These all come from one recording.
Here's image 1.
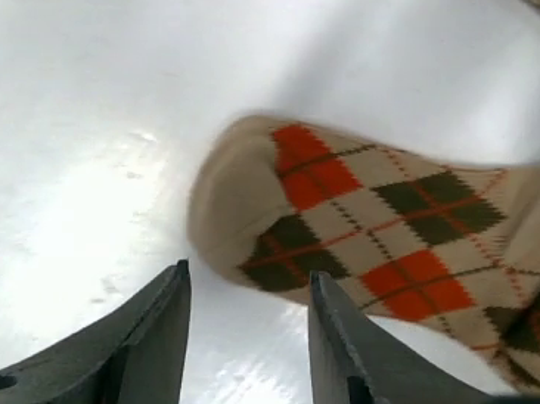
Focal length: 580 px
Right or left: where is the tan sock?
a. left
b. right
b
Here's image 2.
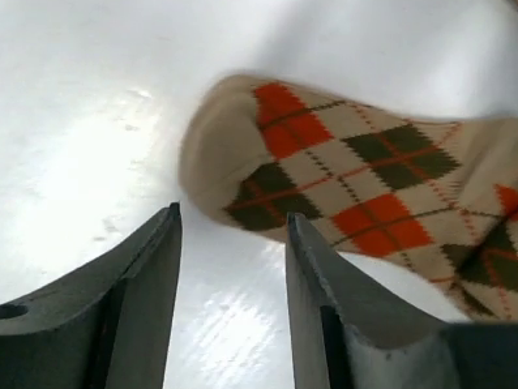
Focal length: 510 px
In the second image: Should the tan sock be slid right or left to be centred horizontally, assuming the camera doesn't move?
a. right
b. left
b
